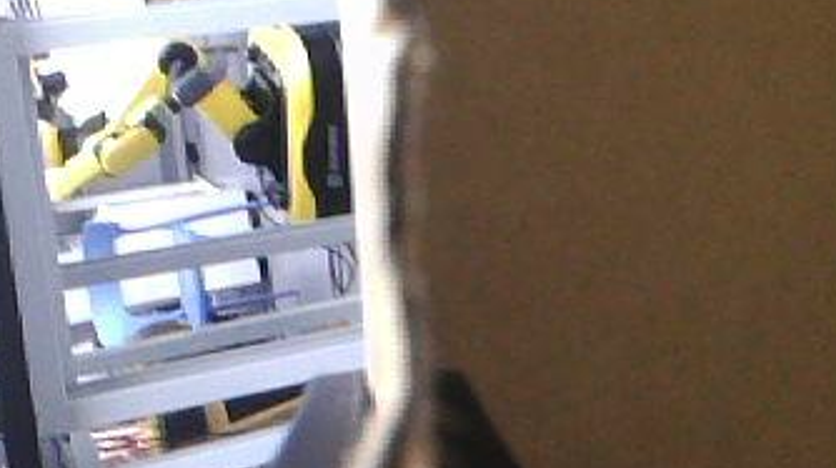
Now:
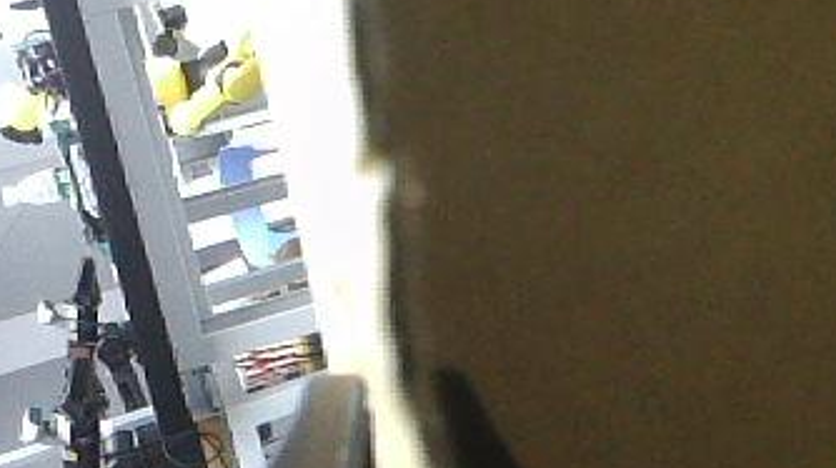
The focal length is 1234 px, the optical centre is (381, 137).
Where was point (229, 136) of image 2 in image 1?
[92, 213]
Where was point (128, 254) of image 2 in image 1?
[0, 309]
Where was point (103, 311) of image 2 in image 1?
out of view
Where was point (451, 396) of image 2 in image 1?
on the gripper
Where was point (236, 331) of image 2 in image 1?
[98, 401]
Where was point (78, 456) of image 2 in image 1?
out of view
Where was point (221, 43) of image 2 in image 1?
[101, 114]
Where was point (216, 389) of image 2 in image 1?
[73, 459]
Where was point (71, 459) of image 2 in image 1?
out of view
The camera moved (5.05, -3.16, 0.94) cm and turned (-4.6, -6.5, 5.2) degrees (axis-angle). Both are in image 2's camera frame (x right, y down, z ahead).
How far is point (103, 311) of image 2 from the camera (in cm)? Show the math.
Same point in image 1: out of view, so can't triangulate
Depth by eye ≈ 235.4 cm
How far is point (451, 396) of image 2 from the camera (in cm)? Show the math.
Same point in image 1: it moves with the camera, so can't triangulate
Depth by eye ≈ 10.9 cm
